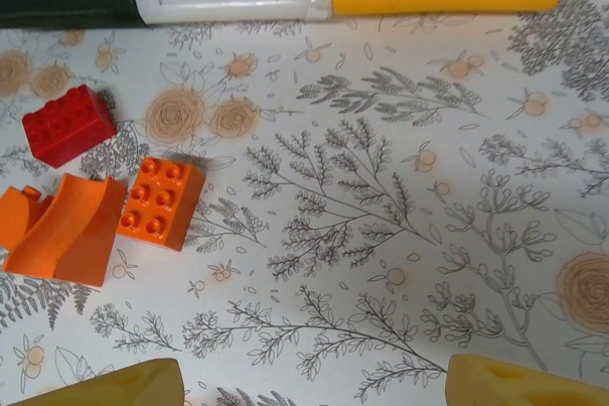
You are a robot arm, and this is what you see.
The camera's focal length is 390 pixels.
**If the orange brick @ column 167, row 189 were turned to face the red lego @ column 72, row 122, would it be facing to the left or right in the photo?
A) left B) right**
A

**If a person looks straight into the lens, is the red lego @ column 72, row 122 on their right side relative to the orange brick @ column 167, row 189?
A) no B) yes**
B

